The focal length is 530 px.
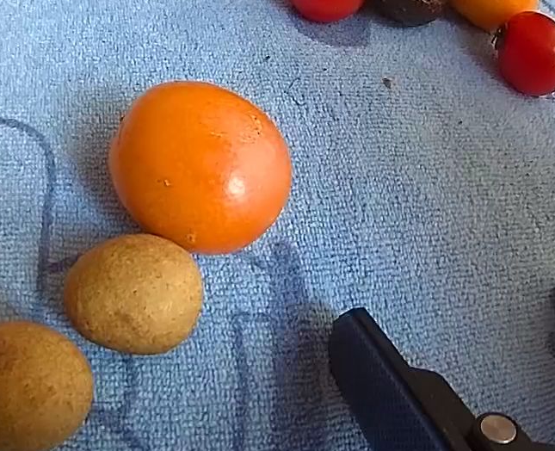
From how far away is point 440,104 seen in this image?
0.545 ft

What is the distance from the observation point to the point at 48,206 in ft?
0.399

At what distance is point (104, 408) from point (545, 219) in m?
0.136

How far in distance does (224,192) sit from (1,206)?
59 mm

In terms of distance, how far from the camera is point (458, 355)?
4.94 inches

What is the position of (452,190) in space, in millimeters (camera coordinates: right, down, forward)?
(52, -9, 149)

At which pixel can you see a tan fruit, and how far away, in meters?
(134,292), 0.097 meters

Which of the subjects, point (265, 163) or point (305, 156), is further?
point (305, 156)

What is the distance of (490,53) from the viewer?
18.5 centimetres

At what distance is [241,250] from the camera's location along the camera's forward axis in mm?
128

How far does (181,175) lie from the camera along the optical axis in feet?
0.342

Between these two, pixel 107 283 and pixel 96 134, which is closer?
pixel 107 283

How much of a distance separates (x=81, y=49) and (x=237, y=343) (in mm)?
101

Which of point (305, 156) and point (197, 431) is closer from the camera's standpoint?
point (197, 431)

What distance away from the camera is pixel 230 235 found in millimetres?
111

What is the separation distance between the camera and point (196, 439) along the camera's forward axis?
4.04 inches

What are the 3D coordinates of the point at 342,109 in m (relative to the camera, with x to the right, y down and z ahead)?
(0.020, -0.034, 0.156)

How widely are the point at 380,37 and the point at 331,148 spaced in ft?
0.186
